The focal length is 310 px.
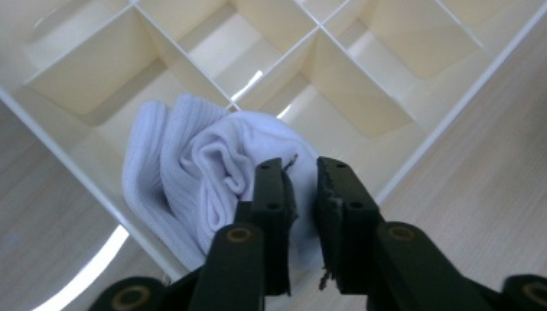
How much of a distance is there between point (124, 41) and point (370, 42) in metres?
0.150

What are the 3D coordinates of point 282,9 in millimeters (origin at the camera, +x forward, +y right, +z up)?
(168, 5, 78)

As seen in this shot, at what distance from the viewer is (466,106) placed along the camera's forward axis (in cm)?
21.3

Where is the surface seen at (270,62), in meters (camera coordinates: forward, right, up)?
(0.196, -0.002, 0.057)

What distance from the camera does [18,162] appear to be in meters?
0.166

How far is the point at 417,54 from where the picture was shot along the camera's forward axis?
0.643 feet

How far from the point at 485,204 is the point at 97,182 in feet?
0.728

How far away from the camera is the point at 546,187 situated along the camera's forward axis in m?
0.211

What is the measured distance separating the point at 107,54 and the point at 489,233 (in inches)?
9.77

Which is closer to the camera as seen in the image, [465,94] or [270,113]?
[465,94]

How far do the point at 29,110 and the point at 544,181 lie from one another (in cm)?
29.1

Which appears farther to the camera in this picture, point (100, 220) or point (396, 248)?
point (100, 220)

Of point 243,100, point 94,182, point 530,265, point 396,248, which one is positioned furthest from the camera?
point 530,265

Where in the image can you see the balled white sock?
[208, 168]

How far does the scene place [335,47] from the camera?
155 mm

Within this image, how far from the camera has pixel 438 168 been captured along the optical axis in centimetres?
20.1

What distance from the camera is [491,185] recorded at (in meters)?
0.205

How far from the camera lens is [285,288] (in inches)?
3.09
